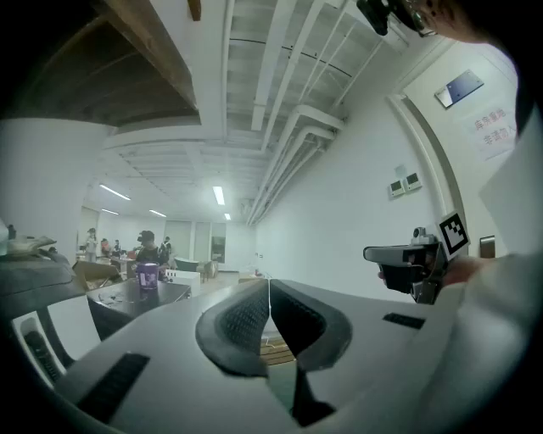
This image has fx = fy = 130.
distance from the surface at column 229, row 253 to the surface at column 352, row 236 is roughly 15.7 feet
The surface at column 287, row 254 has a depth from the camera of 7.2 feet.
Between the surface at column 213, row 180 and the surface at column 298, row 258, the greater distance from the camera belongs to the surface at column 213, row 180.
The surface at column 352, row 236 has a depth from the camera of 3.0 feet.
